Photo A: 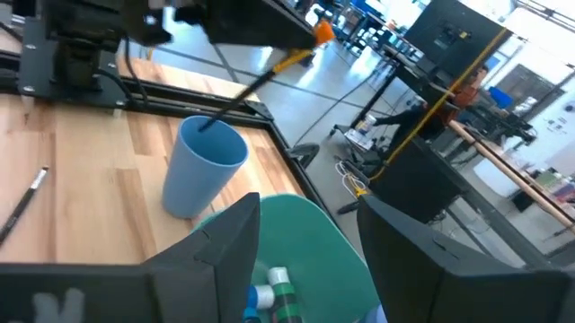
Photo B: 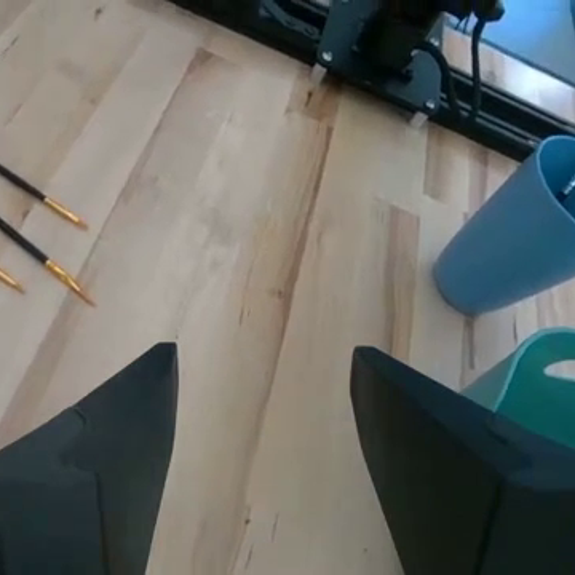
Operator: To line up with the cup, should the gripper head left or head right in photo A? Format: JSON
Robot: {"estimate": "left"}
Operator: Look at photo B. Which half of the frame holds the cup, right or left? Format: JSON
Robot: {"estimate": "right"}
